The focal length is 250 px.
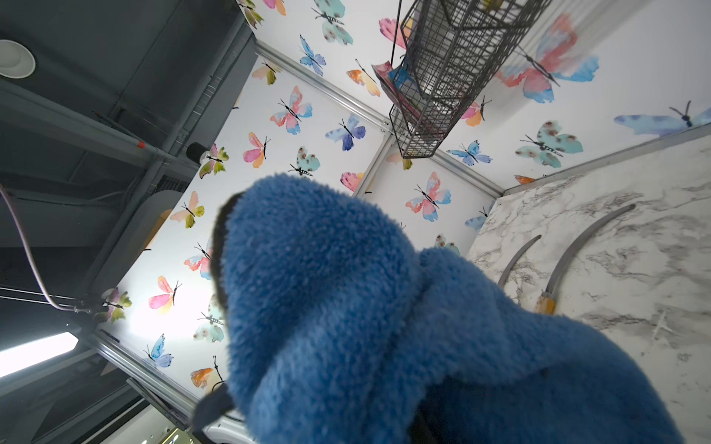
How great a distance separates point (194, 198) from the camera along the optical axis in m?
0.879

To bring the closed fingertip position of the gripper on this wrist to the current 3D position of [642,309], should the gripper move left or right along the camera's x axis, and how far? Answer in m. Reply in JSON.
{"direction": "right", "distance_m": 0.306}

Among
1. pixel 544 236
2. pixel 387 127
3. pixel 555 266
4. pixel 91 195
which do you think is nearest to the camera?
pixel 555 266

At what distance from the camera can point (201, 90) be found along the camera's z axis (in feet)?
7.312

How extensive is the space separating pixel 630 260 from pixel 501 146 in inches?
15.10

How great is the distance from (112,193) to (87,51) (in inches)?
42.33

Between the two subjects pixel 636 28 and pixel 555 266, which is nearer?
pixel 636 28

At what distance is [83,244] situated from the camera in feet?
7.015

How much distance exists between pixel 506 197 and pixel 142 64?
3302 mm

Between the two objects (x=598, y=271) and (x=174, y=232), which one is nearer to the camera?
(x=598, y=271)

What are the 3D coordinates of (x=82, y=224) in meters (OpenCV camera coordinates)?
(-2.284, 0.027, 2.055)

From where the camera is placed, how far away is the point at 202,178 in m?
0.883

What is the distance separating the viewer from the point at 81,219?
203.6 cm

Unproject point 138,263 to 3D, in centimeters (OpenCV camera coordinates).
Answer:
(-74.5, 13.6, 84.5)

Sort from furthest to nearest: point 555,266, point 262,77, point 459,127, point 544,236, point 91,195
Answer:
1. point 91,195
2. point 262,77
3. point 459,127
4. point 544,236
5. point 555,266

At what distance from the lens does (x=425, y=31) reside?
1.330 ft

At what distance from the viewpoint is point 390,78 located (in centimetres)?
44.3

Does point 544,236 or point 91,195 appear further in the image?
point 91,195

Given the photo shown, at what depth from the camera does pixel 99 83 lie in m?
2.161

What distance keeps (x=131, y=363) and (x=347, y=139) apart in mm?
956

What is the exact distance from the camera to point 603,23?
1.011ft

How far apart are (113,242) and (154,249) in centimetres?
203.1

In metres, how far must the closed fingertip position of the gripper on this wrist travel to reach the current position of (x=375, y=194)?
0.765

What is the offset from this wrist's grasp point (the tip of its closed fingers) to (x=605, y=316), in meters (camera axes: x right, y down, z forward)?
(0.298, 0.058, 0.207)

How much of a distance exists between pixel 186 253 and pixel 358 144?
2.255 feet

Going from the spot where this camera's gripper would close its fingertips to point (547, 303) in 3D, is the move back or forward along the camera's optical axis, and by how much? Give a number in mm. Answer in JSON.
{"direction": "forward", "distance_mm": 280}

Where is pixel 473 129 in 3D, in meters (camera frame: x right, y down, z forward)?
(0.294, -0.215, 0.629)
